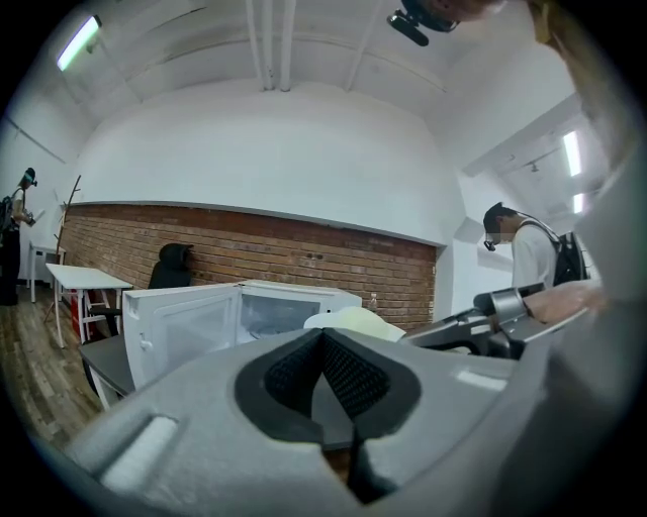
what is distance between the surface at (x=260, y=222) and the microwave at (x=244, y=314)
(Unit: millimeters)
Answer:
674 millimetres.
Camera-to-microwave at (x=244, y=314) range, in millimeters?
Answer:
535 millimetres.
The surface at (x=421, y=176) — depth, in millimeters?
Answer:
1162 millimetres.
Looking at this photo, what's the depth of the surface at (x=339, y=164), in millimeters?
Answer:
1018 millimetres.
Please compute the straight-line distance between the surface at (x=421, y=176) and the surface at (x=339, y=164). (Unit: millimeters)
Answer:
789 millimetres.
